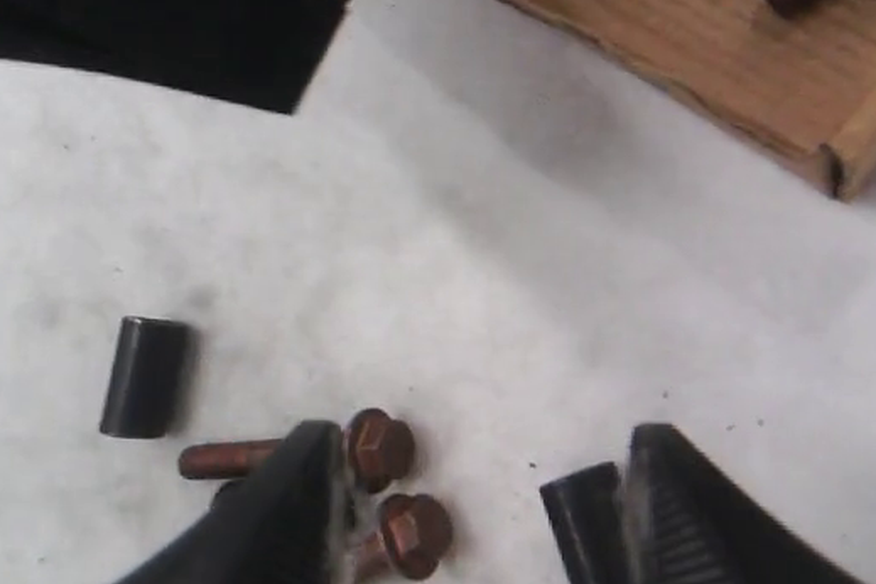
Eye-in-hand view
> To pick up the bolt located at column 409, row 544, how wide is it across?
Approximately 2.0 centimeters.
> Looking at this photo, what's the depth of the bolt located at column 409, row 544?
About 19.1 centimeters.
